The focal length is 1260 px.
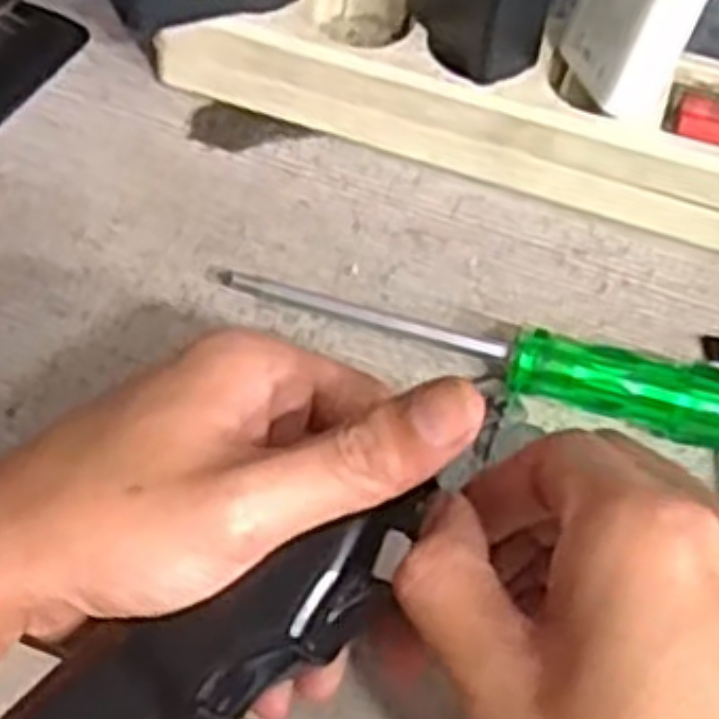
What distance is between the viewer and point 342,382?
352 millimetres

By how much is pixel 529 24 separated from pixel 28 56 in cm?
19.1

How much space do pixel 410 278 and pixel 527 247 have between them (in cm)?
4.6

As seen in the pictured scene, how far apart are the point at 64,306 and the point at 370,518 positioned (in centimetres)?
16.0

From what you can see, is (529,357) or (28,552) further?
(529,357)

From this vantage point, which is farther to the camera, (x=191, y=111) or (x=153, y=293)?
(x=191, y=111)

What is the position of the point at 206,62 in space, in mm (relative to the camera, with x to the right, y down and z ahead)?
(-57, -111, 481)

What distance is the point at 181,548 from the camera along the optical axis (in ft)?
0.994

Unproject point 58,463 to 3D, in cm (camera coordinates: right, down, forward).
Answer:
(-7.6, 2.6, 31.4)

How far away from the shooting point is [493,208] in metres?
0.478

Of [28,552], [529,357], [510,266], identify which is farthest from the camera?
[510,266]

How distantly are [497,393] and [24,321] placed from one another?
0.529 feet

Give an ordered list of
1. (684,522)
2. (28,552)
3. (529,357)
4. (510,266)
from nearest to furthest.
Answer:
(684,522) < (28,552) < (529,357) < (510,266)

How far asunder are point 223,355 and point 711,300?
207mm

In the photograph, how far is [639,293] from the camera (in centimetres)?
46.1

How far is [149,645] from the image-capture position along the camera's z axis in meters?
0.321

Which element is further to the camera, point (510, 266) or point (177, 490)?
point (510, 266)

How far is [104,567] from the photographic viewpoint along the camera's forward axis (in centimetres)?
30.3

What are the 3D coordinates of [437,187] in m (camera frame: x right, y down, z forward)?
(0.029, -0.064, 0.482)

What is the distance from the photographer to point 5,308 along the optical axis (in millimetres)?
428

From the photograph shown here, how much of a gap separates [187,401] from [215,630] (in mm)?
59

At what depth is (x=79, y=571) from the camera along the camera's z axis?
0.303 m

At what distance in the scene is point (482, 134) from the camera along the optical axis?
459 millimetres
